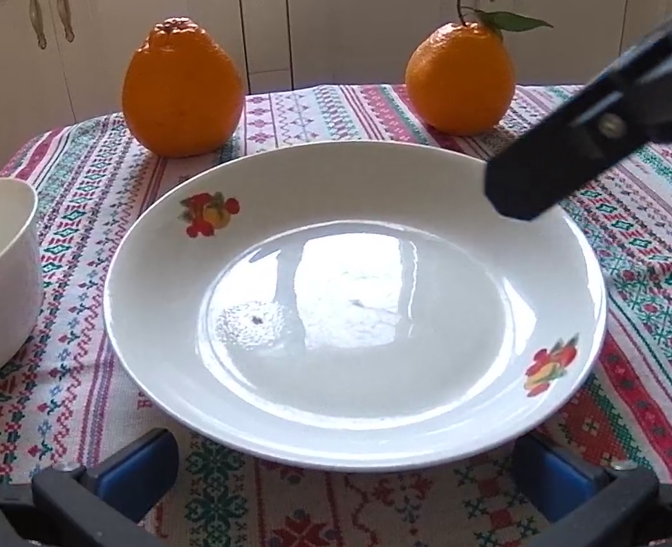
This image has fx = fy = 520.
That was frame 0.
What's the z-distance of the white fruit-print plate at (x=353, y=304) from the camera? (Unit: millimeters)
196 millimeters

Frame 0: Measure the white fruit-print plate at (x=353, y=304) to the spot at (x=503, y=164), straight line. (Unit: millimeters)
92 millimeters

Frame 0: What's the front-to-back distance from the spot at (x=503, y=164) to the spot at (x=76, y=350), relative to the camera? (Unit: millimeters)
70 millimeters

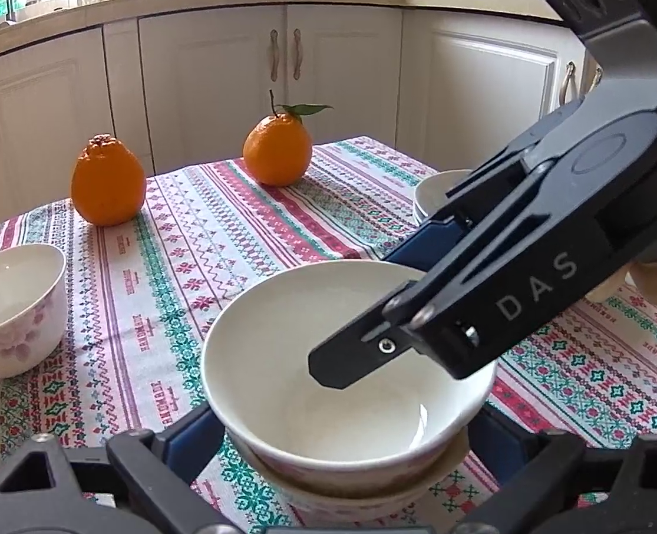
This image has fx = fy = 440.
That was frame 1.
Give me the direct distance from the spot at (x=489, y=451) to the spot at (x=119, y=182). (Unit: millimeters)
403 millimeters

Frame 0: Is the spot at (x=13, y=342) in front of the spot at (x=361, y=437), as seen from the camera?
no

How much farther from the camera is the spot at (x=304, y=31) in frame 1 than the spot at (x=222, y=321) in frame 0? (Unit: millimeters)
874 millimeters

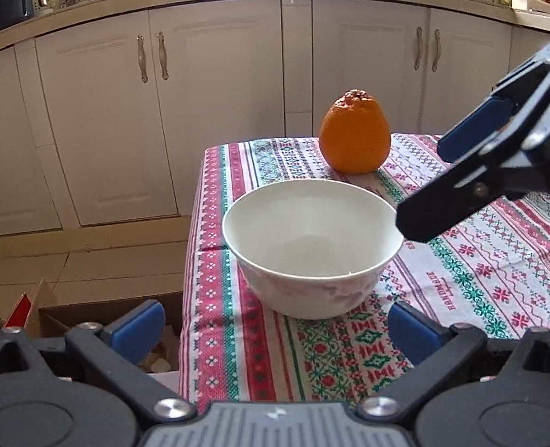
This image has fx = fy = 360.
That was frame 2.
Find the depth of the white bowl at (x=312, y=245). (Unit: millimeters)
261 millimeters

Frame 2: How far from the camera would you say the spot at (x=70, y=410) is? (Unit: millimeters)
49 millimeters

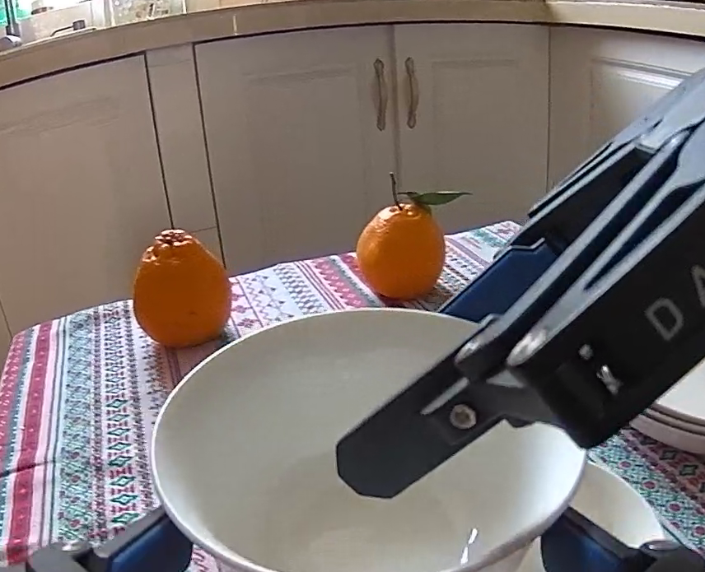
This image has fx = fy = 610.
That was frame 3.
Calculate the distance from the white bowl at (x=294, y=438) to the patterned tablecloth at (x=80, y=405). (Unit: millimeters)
299 millimeters

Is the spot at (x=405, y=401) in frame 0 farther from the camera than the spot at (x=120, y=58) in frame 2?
no

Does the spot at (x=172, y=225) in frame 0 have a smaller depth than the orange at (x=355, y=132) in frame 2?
yes

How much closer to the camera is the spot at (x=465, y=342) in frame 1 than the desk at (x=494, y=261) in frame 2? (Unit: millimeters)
159 millimeters

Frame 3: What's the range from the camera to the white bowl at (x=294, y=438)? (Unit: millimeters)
183 millimeters

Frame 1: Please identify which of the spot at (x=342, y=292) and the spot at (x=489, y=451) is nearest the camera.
the spot at (x=489, y=451)

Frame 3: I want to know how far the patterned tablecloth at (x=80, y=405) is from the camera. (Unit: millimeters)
416 millimeters

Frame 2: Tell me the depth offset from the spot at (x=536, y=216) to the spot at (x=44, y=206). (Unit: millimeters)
754 millimeters

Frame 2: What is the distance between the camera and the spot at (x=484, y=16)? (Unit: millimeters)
889 millimeters

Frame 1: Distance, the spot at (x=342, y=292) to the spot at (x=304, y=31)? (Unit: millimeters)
1090 millimeters

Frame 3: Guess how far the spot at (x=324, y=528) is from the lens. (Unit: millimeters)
173 millimeters

